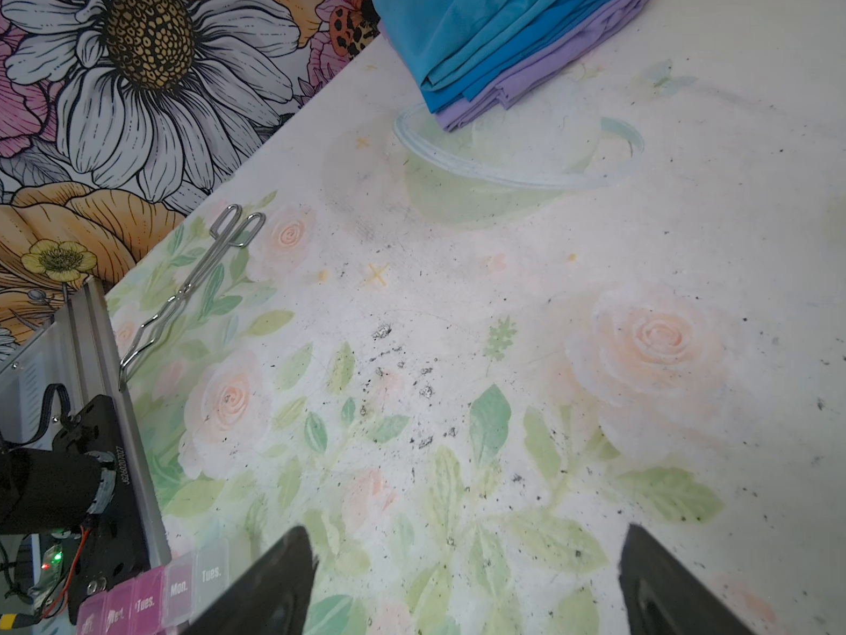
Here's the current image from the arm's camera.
Input: What's the offset between my fingertips and the cloth at x=527, y=77, per axis of my own frame (inches)? Round it. Format: JSON Count right and down and forward as positive.
Output: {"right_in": 3, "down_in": -6, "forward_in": 14}
